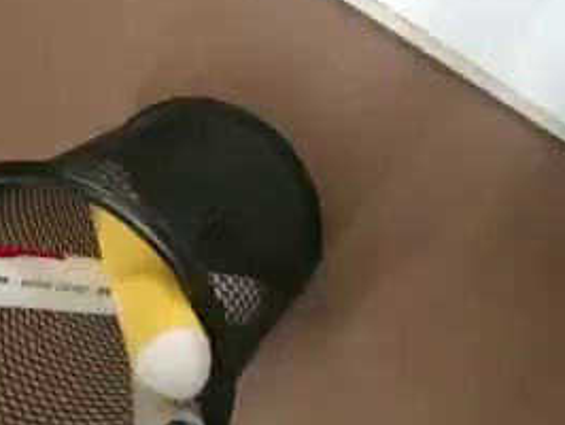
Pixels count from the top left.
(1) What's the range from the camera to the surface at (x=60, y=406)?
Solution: 8.8 in
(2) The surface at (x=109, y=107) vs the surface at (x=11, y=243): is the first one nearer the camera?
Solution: No
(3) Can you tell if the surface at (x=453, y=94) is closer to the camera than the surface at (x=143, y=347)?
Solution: No
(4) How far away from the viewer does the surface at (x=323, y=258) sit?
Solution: 10.5 in
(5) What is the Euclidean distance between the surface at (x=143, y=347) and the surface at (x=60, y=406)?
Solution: 3.0 in
